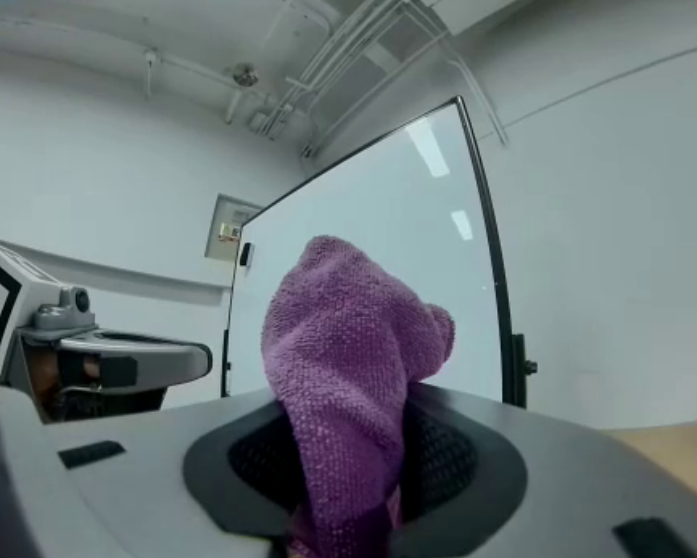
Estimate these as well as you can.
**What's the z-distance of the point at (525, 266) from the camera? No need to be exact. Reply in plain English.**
Its depth is about 0.90 m.

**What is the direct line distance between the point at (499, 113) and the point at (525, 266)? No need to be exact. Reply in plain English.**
About 0.84 m apart.

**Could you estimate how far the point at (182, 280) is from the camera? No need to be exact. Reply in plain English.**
The camera is 1.62 m from the point at (182, 280).

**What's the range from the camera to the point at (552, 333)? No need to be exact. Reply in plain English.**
0.79 m from the camera.

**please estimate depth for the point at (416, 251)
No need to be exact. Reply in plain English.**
About 0.52 m from the camera.

